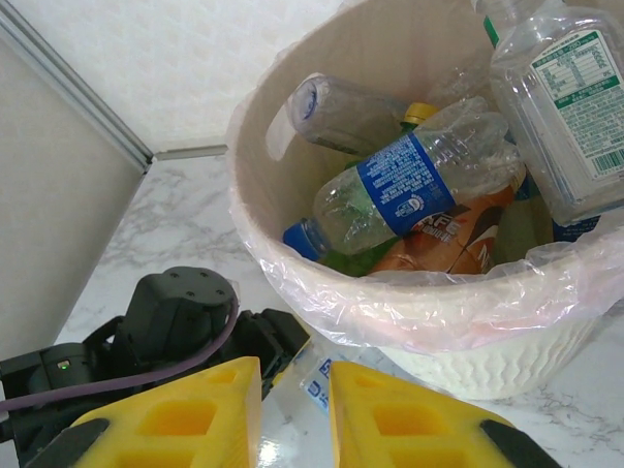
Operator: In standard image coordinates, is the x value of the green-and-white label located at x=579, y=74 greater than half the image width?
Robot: yes
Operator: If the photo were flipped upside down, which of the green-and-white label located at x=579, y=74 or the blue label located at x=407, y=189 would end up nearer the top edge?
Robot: the blue label
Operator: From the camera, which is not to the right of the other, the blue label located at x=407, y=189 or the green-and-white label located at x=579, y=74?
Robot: the blue label
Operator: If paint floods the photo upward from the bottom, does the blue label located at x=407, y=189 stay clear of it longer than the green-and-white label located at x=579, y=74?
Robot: no
